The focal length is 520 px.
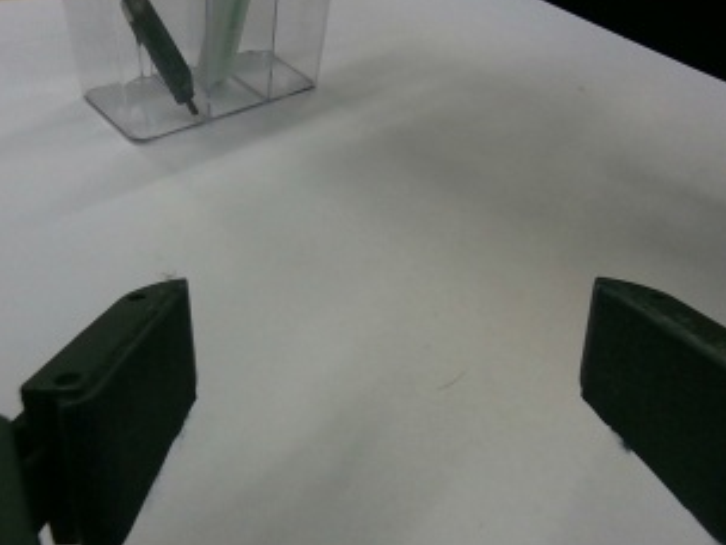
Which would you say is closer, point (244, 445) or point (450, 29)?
point (244, 445)

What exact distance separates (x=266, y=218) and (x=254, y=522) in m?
0.131

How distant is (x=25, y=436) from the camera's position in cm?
6.3

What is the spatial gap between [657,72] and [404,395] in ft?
1.424

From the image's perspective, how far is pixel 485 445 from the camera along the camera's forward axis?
0.178 meters

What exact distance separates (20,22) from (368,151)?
0.776ft

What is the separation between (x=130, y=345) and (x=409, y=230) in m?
0.187

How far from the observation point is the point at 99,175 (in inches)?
9.19

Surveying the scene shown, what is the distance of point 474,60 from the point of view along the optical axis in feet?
1.333

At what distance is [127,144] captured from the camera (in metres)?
0.253

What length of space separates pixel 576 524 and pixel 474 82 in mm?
305

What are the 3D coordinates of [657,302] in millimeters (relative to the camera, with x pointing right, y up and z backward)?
(48, -5, -85)

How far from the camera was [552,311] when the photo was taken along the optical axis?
23.0 centimetres

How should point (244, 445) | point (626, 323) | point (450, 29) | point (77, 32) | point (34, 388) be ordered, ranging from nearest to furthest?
point (34, 388), point (626, 323), point (244, 445), point (77, 32), point (450, 29)

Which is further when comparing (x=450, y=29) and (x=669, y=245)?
(x=450, y=29)

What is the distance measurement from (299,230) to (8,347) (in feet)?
0.391

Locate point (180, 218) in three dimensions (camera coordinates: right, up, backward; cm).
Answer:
(-8.0, 2.4, -22.4)

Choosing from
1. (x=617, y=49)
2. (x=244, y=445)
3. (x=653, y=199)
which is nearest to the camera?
(x=244, y=445)

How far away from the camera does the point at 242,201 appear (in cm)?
24.0

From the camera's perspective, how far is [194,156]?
10.09 inches

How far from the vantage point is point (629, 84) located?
0.432 m

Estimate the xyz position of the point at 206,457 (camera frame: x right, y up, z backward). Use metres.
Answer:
(-0.048, -0.056, -0.156)
